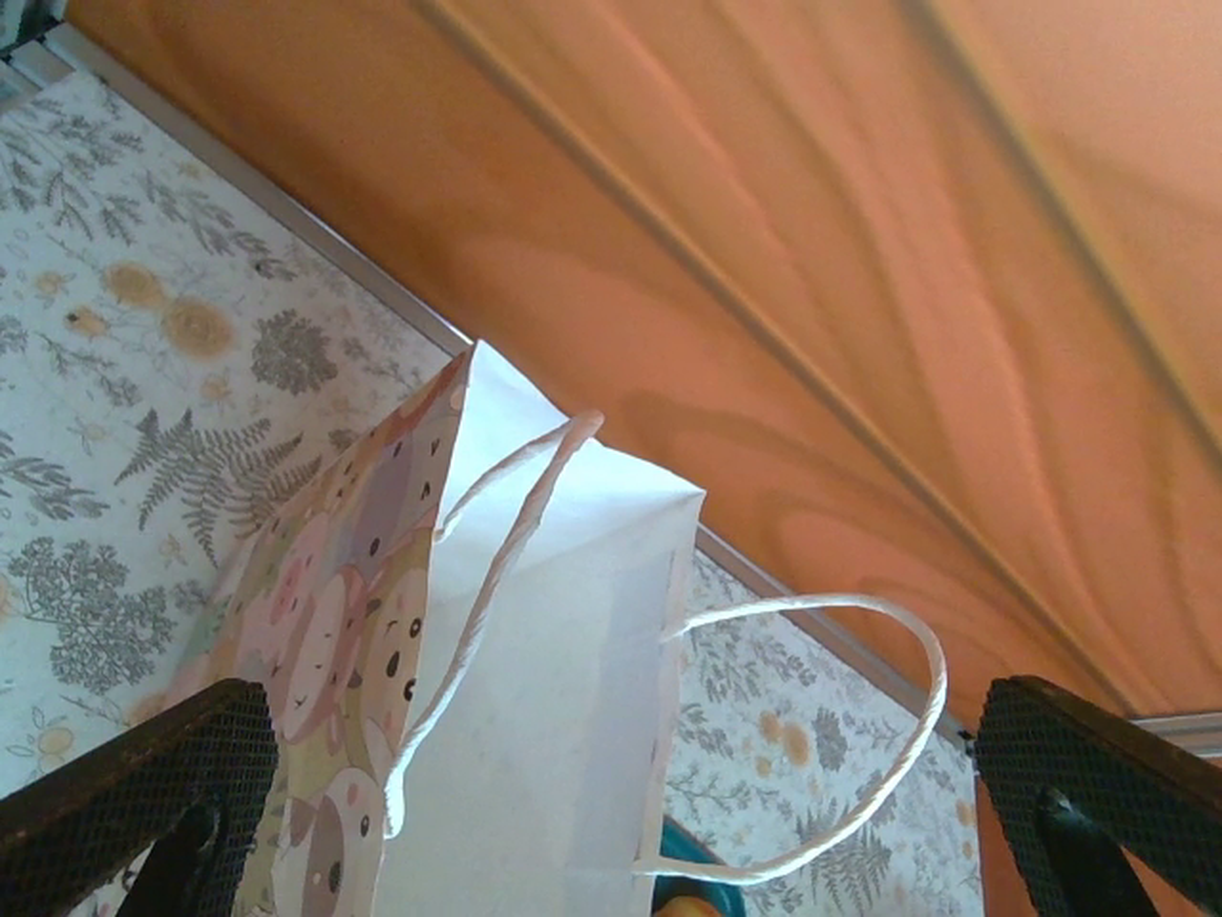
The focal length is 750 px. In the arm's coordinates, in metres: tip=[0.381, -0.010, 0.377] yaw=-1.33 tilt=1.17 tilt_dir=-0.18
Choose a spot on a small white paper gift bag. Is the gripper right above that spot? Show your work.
Small white paper gift bag: at (556, 690)
Going straight down, the gripper lands at: (51, 838)
Error right in the image ~ 0.118 m
Error up in the image ~ 0.049 m
Image right, in the arm's axes = (cos(yaw), sin(yaw)) = (cos(-1.33), sin(-1.33)) = (0.238, -0.971)
Image up, in the arm's axes = (-sin(yaw), cos(yaw)) = (0.971, 0.238)
Move = error right * image right + error up * image up = 0.118 * (0.238, -0.971) + 0.049 * (0.971, 0.238) = (0.076, -0.103) m
Goal = tip + move = (0.381, -0.010) + (0.076, -0.103) = (0.457, -0.113) m
Length of the move = sqrt(0.076**2 + (-0.103)**2) = 0.128 m
Lined up (within 0.02 m)? 0.128 >= 0.02, so no
